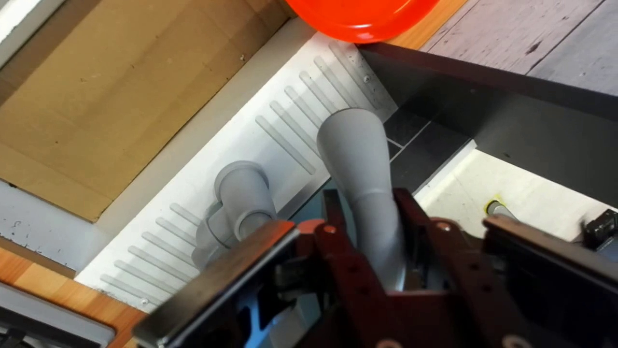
Query: I need the depth offset of the spot at pixel 270,179 relative to the spot at pixel 551,97, please. Report lengths in cm. Leave out the unit.
Result: 16.8
Query: Estimate how far the spot at pixel 232,231 lies from the spot at pixel 68,129 in the physical scene. Report lengths in cm. Leave out the unit.
Result: 20.0
Query: Camera distance of the spot at pixel 232,231, in cm? Leave out the unit.
Result: 29.0
Query: From where this photo was taken, how far away is the spot at pixel 564,82, in cm? Leave out the unit.
Result: 22.3
Query: What's the range from the camera to the spot at pixel 342,168, in cm? Leave out the unit.
Result: 17.2
Query: Give the depth of the spot at pixel 68,129 relative to the camera. Report lengths in cm. Leave out the unit.
Result: 34.4
